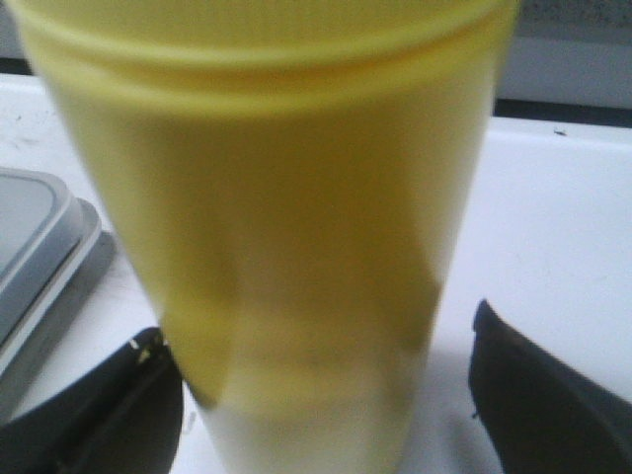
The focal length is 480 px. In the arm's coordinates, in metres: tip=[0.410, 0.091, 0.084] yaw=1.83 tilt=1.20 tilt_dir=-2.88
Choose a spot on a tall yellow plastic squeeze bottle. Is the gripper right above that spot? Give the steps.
Tall yellow plastic squeeze bottle: pixel (277, 148)
Going straight down, the gripper lands at: (325, 359)
Gap right in the image ~ -0.005 m
Gap up in the image ~ -0.008 m (measured in the arm's xy plane; from this camera angle, the point appears above the landing spot)
Image right, in the arm's axes = (cos(yaw), sin(yaw)) = (cos(1.83), sin(1.83)) = (-0.256, 0.967)
Image up, in the arm's axes = (-sin(yaw), cos(yaw)) = (-0.967, -0.256)
Move = gap right * image right + gap up * image up = -0.005 * (-0.256, 0.967) + (-0.008) * (-0.967, -0.256) = (0.009, -0.003) m
Goal = tip + move = (0.410, 0.091) + (0.009, -0.003) = (0.419, 0.088) m
Distance to move = sqrt(0.009**2 + (-0.003)**2) = 0.009 m
Lined up (within 0.02 m)? 0.009 < 0.02, so yes
